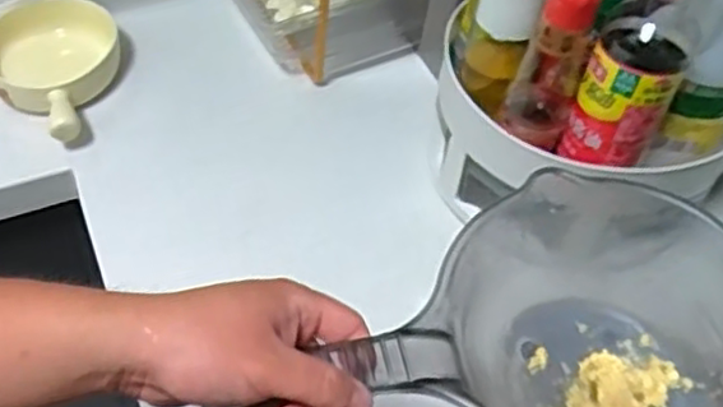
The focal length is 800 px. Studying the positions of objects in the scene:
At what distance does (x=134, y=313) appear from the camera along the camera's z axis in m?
0.358

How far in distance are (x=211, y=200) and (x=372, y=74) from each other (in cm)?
23.2

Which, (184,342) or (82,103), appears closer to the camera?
(184,342)

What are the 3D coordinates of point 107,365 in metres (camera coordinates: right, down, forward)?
(-0.116, 0.074, 0.355)

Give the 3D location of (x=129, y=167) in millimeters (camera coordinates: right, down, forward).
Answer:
(-260, -39, 862)

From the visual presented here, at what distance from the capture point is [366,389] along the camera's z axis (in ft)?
1.273

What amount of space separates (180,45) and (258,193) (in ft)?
0.630

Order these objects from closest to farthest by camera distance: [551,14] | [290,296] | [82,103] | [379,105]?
[290,296], [551,14], [82,103], [379,105]

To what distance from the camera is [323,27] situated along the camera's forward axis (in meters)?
0.791

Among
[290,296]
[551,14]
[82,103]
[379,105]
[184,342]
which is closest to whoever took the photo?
[184,342]

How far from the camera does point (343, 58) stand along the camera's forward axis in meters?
0.856

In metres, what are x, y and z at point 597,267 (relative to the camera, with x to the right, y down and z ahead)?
(0.192, 0.052, 0.717)

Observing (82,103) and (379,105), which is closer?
(82,103)

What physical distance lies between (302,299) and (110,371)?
0.100m

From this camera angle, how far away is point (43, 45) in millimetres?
831

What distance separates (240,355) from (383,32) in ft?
1.816

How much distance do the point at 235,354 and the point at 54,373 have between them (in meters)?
0.083

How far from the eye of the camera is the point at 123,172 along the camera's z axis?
33.80 inches

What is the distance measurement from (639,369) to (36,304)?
33.2 cm

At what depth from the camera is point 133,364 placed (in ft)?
1.172

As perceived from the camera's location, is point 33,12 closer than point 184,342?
No

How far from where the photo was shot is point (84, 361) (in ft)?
1.154

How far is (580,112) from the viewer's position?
24.83 inches
